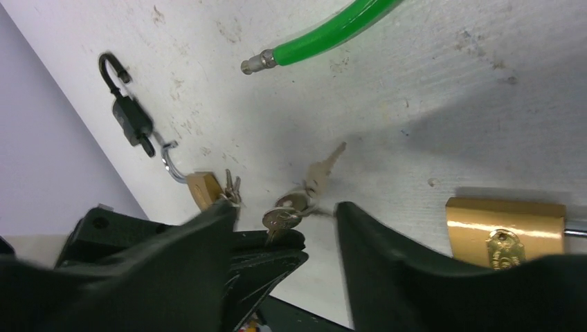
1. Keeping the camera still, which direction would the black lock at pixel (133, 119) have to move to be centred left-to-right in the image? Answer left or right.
Right.
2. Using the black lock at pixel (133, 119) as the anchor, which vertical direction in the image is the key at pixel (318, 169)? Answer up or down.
Down.
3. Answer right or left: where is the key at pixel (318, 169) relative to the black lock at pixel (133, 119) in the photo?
Right.
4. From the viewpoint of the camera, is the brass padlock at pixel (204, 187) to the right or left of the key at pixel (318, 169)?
Left.
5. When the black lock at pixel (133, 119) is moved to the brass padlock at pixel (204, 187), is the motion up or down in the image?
Down.
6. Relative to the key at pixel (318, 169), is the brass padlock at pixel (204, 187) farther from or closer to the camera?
Farther.
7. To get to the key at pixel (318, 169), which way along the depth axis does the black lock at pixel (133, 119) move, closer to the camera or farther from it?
Closer.
